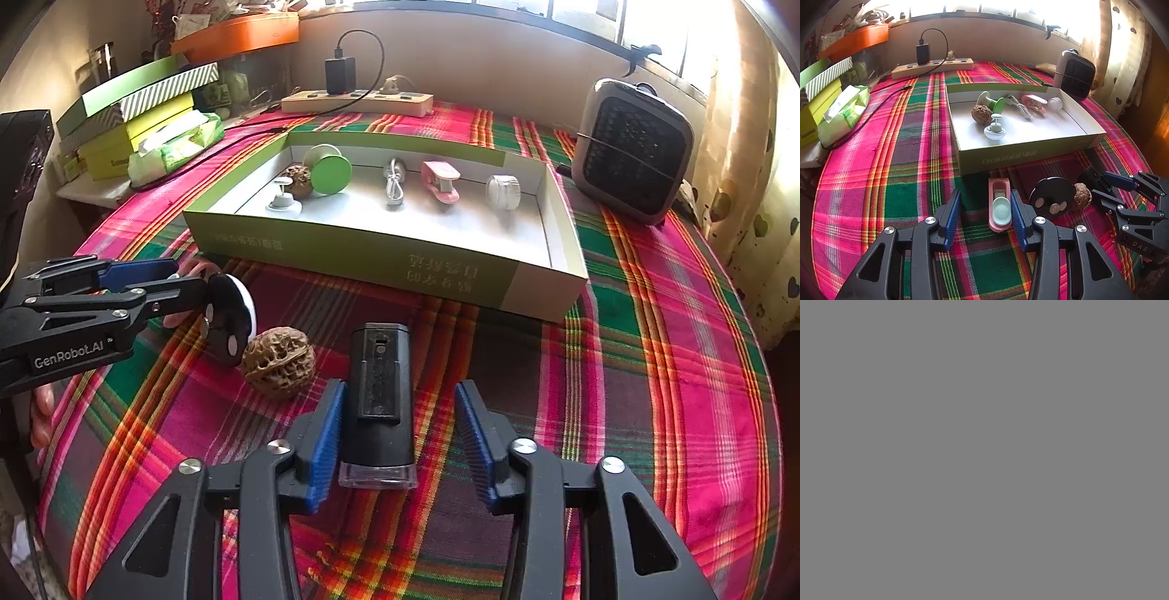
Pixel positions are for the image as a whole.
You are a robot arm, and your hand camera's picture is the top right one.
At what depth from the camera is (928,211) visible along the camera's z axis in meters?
0.115

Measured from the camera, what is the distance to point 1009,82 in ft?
1.066

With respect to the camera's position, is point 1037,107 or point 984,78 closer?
point 1037,107

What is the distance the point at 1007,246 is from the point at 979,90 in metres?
0.224

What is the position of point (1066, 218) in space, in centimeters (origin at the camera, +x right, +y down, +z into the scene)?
(8.5, 6.3, 12.0)

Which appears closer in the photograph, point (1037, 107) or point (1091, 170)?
point (1091, 170)

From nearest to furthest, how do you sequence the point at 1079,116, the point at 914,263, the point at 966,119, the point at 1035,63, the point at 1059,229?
the point at 914,263 → the point at 1059,229 → the point at 966,119 → the point at 1079,116 → the point at 1035,63

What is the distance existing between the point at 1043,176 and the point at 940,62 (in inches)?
16.43

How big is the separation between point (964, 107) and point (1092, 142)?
0.216 m

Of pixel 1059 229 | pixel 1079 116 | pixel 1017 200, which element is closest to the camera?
pixel 1059 229

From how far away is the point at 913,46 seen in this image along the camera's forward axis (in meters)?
0.375

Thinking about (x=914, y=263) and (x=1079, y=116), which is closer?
(x=914, y=263)

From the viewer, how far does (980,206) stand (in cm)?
12.4

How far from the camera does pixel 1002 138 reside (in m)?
0.181

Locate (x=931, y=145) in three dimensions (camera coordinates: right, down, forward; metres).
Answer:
(-0.065, -0.014, 0.164)

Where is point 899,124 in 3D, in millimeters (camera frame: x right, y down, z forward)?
(-130, -50, 186)

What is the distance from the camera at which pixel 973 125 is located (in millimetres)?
192

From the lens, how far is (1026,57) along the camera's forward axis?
1.607 ft

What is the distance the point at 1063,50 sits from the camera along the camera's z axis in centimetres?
46.1

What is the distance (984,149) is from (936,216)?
0.066 meters

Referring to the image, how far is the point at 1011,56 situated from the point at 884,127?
1.820 feet

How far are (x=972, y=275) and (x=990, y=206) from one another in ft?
0.203

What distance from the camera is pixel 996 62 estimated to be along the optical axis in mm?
476
